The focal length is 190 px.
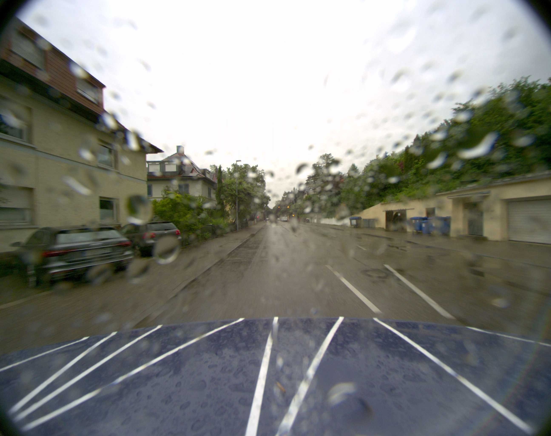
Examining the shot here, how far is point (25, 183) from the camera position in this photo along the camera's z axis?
22.1ft

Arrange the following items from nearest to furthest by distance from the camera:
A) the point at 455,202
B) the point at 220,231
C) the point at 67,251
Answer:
1. the point at 67,251
2. the point at 455,202
3. the point at 220,231

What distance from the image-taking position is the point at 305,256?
882cm

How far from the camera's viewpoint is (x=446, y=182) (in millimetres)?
15007

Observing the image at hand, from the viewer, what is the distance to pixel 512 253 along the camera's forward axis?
980cm

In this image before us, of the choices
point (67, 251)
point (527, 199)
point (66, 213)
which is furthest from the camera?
point (527, 199)

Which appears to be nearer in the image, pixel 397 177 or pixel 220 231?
pixel 220 231

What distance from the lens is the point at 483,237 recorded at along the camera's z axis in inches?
428

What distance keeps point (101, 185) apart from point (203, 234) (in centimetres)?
564

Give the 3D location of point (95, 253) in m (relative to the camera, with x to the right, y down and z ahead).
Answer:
(-4.30, 0.79, 4.60)

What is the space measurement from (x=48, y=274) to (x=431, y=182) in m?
24.8

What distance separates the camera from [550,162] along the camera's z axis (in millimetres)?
12481

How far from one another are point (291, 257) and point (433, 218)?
13079 millimetres

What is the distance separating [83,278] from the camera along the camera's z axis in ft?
14.4

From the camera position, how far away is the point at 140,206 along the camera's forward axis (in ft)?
40.6

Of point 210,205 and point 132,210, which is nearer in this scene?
point 132,210

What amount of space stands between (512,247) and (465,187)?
432 centimetres

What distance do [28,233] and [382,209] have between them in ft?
90.8

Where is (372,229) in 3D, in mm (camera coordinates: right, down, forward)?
(12195, 1202, 24727)

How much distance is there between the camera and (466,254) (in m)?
9.09

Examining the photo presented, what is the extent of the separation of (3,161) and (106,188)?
3697 mm

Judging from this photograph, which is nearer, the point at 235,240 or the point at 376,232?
the point at 235,240

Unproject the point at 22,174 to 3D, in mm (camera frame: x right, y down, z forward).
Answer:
(-8735, -1555, 6650)
